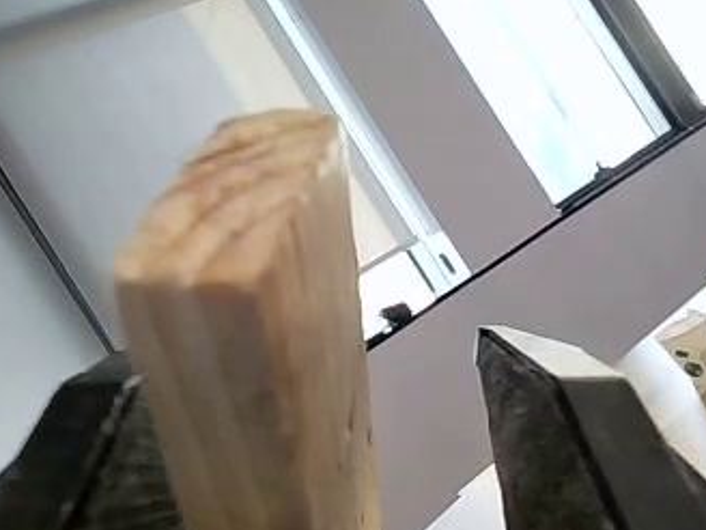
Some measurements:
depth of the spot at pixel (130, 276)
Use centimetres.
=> I'd estimate 5.7 cm.
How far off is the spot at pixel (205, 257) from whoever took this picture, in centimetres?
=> 5.8 cm or so.
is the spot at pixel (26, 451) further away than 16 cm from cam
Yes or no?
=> No.
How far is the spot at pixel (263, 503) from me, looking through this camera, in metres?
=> It's about 0.066 m away.
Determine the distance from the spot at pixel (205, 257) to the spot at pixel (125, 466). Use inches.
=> Roughly 1.0 in.
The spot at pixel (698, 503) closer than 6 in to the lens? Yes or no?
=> Yes.
